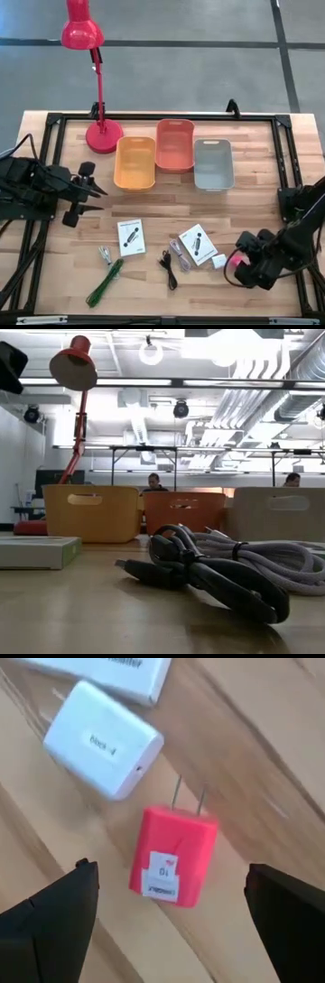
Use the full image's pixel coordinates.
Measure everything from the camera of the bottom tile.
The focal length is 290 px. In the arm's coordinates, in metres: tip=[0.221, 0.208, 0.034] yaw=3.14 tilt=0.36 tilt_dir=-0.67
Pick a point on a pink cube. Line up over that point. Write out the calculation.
Pink cube: pixel (180, 857)
Going straight down, the gripper lands at: (182, 861)
Error right in the picture: about -0.001 m
Error up in the picture: about 0.001 m
Picture right, in the arm's axes = (cos(yaw), sin(yaw)) = (cos(3.14), sin(3.14)) = (-1.000, 0.002)
Picture up, in the arm's axes = (-sin(yaw), cos(yaw)) = (-0.002, -1.000)
Move = error right * picture right + error up * picture up = -0.001 * (-1.000, 0.002) + 0.001 * (-0.002, -1.000) = (0.001, -0.001) m
Target = tip + move = (0.221, 0.208) + (0.001, -0.001) = (0.222, 0.207) m
Length of the move = sqrt(0.001^2 + (-0.001)^2) = 0.001 m
Already lined up (within 0.02 m)? 0.001 < 0.02, so yes
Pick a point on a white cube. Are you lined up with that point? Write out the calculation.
White cube: pixel (102, 739)
Going straight down, the gripper lands at: (182, 861)
Error right in the picture: about -0.037 m
Error up in the picture: about 0.051 m
Picture right, in the arm's axes = (cos(yaw), sin(yaw)) = (cos(3.14), sin(3.14)) = (-1.000, 0.002)
Picture up, in the arm's axes = (-sin(yaw), cos(yaw)) = (-0.002, -1.000)
Move = error right * picture right + error up * picture up = -0.037 * (-1.000, 0.002) + 0.051 * (-0.002, -1.000) = (0.037, -0.051) m
Target = tip + move = (0.221, 0.208) + (0.037, -0.051) = (0.258, 0.157) m
Length of the move = sqrt(0.037^2 + (-0.051)^2) = 0.063 m
Lined up (within 0.02 m)? 0.063 >= 0.02, so no
